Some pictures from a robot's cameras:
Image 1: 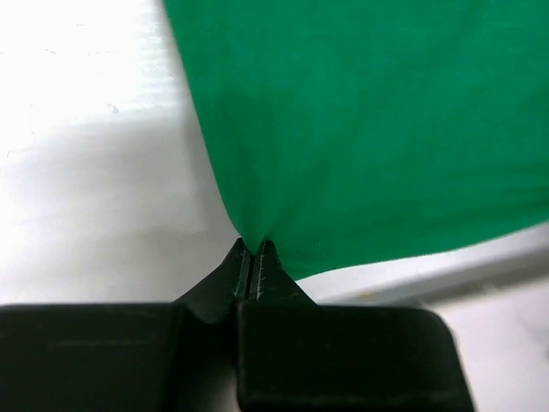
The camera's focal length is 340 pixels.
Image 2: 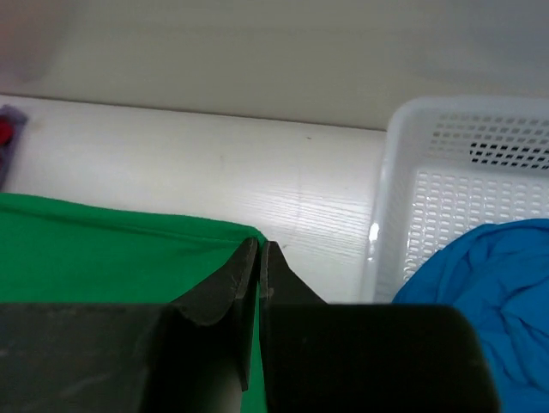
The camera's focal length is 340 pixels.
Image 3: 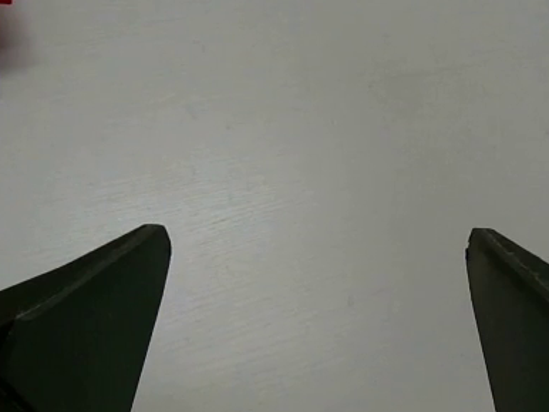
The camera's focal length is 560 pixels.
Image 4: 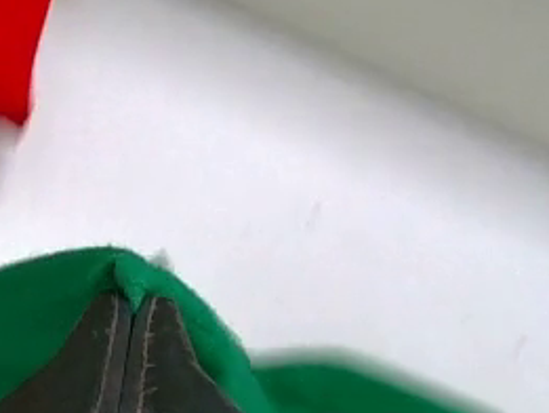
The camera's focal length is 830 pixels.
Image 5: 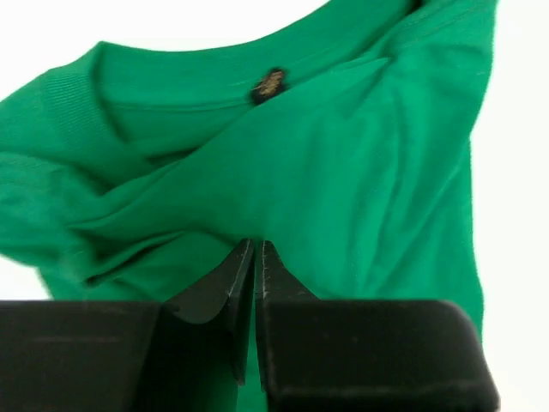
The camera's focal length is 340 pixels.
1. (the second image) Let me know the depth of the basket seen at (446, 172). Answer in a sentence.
The photo places the basket seen at (446, 172) at a depth of 42.6 cm.
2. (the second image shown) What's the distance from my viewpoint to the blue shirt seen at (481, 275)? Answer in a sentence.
The range from the camera to the blue shirt seen at (481, 275) is 36.3 cm.
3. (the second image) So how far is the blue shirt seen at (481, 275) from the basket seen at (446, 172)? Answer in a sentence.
The real-world distance between the blue shirt seen at (481, 275) and the basket seen at (446, 172) is approximately 13.5 cm.
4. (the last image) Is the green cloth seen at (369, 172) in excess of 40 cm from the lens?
No
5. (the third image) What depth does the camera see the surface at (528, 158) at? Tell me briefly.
The depth of the surface at (528, 158) is 50.1 cm.
